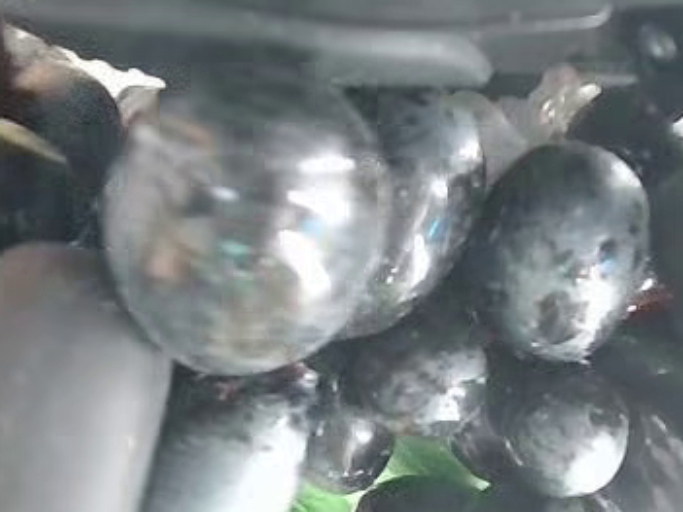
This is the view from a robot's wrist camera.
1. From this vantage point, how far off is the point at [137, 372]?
The point at [137, 372] sits about 6.6 cm away.
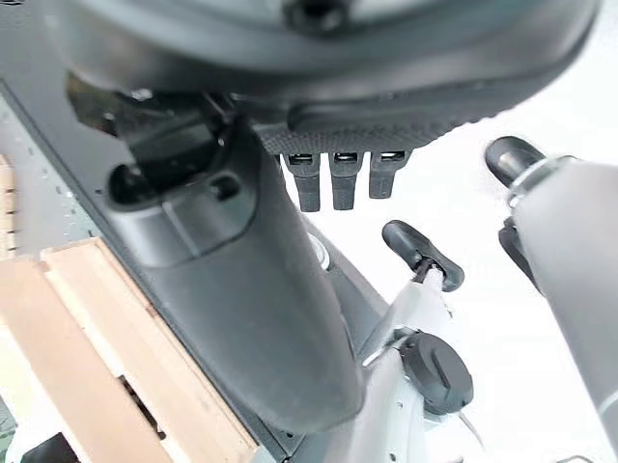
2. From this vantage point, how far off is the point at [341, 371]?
The point at [341, 371] sits about 8.8 cm away.
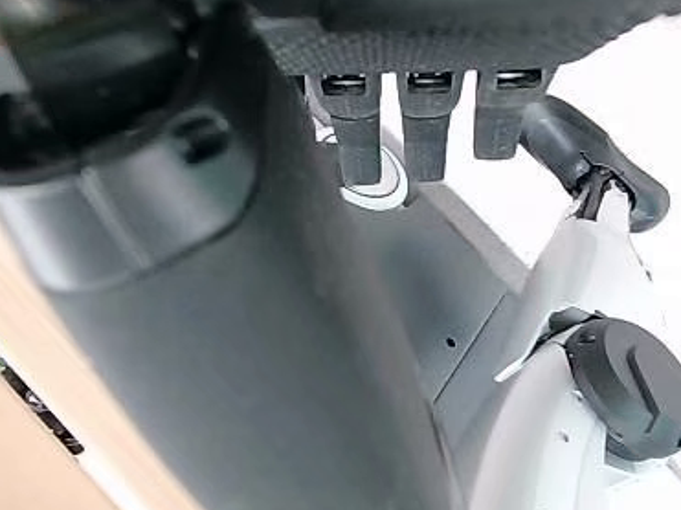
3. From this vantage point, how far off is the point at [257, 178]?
The point at [257, 178] sits about 6.3 cm away.
